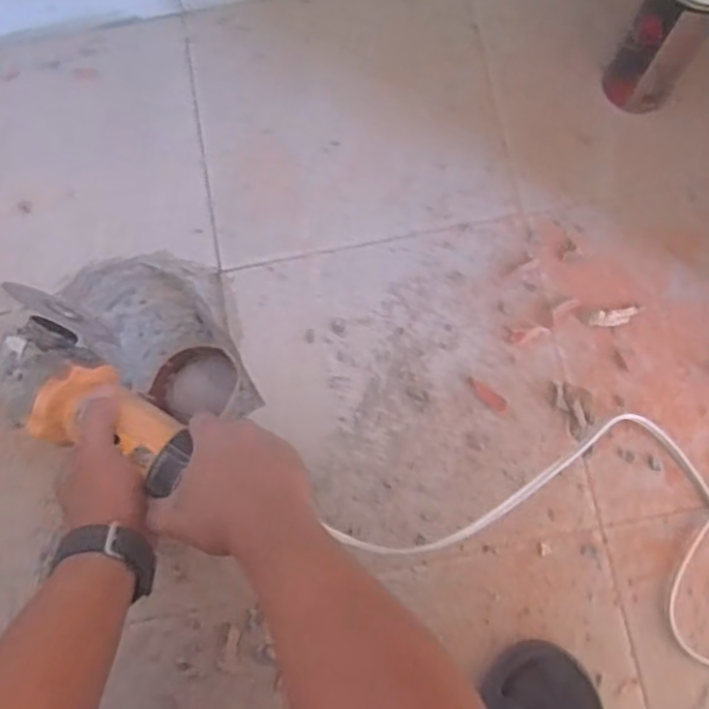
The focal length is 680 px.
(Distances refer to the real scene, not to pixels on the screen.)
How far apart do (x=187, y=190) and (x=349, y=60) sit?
213 mm

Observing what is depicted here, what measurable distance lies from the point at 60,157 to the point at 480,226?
0.42m

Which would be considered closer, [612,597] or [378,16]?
[612,597]

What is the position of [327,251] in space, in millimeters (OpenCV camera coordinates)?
(-26, -99, 651)

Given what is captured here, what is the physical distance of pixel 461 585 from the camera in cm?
58.7

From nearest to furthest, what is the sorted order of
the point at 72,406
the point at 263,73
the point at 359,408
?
the point at 72,406
the point at 359,408
the point at 263,73

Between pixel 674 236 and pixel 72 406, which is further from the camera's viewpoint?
pixel 674 236

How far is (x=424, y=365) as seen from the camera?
62.7cm

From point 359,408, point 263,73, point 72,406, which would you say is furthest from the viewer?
point 263,73

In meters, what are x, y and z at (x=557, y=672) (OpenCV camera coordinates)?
(0.160, 0.250, 0.529)

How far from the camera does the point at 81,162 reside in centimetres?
69.0

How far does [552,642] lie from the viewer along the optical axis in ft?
1.88

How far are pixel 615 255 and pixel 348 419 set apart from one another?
0.986 ft

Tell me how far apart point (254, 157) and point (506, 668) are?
0.52 m

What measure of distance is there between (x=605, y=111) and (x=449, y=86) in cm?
16.1

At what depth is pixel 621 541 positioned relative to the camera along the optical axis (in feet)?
1.93

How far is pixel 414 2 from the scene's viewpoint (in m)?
0.71

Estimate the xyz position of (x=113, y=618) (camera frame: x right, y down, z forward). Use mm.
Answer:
(-155, 171, 450)

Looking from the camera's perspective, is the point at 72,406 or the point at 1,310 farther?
the point at 1,310

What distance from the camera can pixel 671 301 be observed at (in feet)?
2.06

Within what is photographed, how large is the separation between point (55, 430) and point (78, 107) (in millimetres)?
358

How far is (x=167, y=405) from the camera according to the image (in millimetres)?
742

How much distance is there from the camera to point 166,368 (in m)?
0.73
